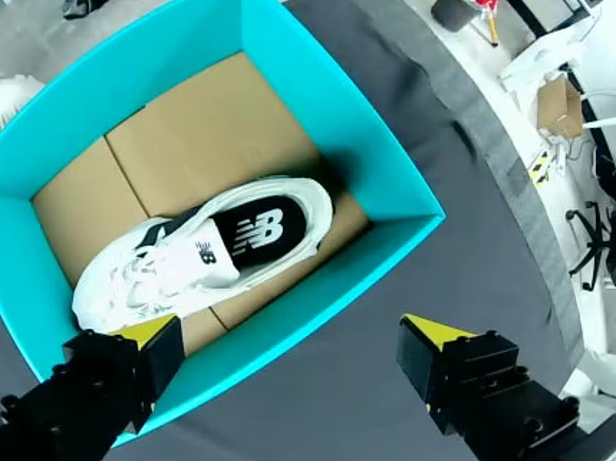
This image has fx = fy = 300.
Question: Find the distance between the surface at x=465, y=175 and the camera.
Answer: about 398 mm

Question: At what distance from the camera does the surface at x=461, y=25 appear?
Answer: about 1261 mm

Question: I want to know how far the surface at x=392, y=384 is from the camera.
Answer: about 366 mm

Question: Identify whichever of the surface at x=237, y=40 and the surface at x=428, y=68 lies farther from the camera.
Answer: the surface at x=428, y=68

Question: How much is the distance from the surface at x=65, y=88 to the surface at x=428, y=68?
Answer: about 483 mm

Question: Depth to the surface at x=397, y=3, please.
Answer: about 397 mm

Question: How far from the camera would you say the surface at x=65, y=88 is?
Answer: about 185 mm

